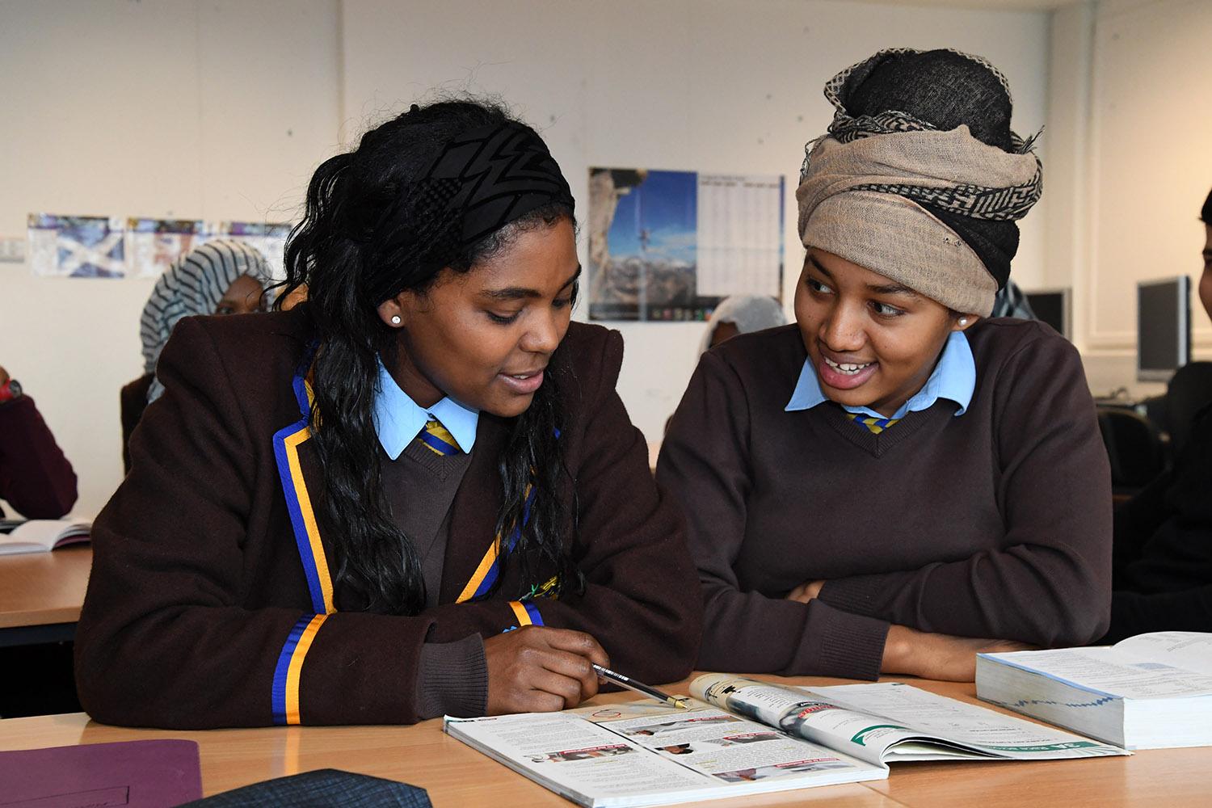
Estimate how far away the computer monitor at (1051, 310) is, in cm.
595.3
